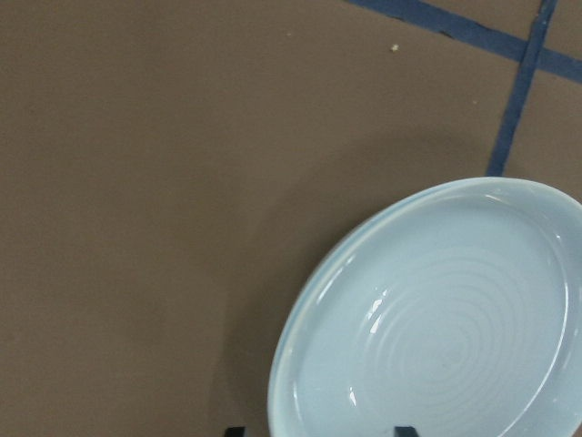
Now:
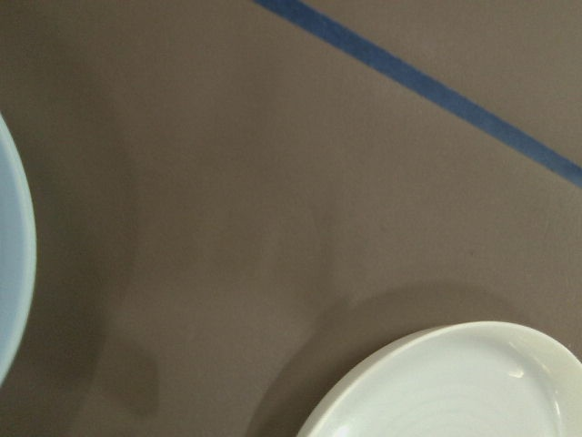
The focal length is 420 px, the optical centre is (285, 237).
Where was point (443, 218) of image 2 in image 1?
out of view
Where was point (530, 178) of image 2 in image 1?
out of view
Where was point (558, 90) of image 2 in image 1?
out of view
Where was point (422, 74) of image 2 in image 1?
out of view
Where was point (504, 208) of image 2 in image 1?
out of view
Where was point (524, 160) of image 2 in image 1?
out of view
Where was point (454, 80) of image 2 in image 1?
out of view
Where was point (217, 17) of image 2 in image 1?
out of view
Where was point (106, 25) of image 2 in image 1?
out of view
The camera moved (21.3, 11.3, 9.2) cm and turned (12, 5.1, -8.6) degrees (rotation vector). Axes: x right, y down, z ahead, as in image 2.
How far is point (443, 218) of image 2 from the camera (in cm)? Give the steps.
Same point in image 1: out of view, so can't triangulate
Depth by eye ≈ 18.8 cm
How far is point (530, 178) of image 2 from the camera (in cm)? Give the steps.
Same point in image 1: out of view, so can't triangulate
Depth by eye ≈ 20.3 cm
